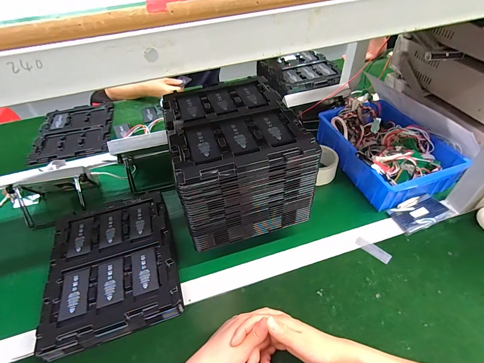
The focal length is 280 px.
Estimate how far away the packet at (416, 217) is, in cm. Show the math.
Endpoints: (387, 211), (454, 215)
Actual size ≈ 14.2 cm
Apparent size = sqrt((454 - 387)^2 + (215 - 211)^2) = 67 px
Depth = focal length * actual size / apparent size = 280 * 14.2 / 67 = 59.3 cm
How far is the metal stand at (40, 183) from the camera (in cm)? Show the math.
Endpoints: (19, 208), (96, 181)
Actual size ≈ 18.9 cm
Apparent size = sqrt((96 - 19)^2 + (208 - 181)^2) = 82 px
Depth = focal length * actual size / apparent size = 280 * 18.9 / 82 = 64.5 cm
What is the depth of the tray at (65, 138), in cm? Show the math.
Endpoints: (27, 164), (112, 103)
Actual size ≈ 33.1 cm
Apparent size = sqrt((112 - 27)^2 + (164 - 103)^2) = 105 px
Depth = focal length * actual size / apparent size = 280 * 33.1 / 105 = 88.3 cm
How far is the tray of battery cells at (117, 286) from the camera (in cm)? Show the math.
Endpoints: (33, 350), (183, 303)
Actual size ≈ 29.7 cm
Apparent size = sqrt((183 - 33)^2 + (350 - 303)^2) = 157 px
Depth = focal length * actual size / apparent size = 280 * 29.7 / 157 = 53.0 cm
